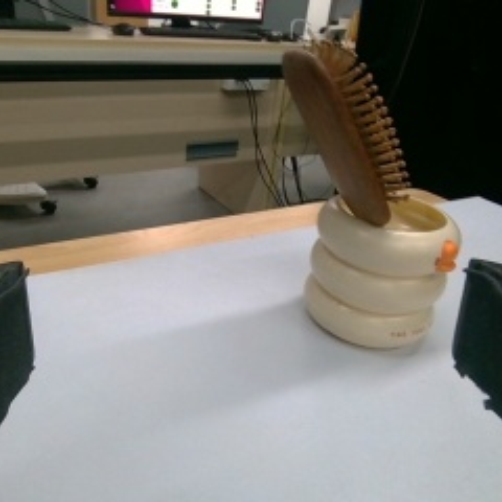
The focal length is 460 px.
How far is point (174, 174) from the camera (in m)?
2.44
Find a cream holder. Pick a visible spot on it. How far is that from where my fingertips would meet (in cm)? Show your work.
Where the fingertips would meet: at (231, 280), depth ≈ 11.4 cm
Cream holder: at (381, 266), depth ≈ 30.9 cm
Forward = object depth - fingertip depth = 30.9 - 11.4 = 19.5 cm
Right of the fingertips ≈ 11.9 cm
Down from the fingertips ≈ 0.3 cm
Total distance = √(forward² + right² + down²) = √(19.5² + 11.9² + 0.3²) = 22.8 cm
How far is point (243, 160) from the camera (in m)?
1.72
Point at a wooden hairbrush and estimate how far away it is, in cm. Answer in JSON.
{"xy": [344, 113], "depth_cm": 25.8}
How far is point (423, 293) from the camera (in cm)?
32.3
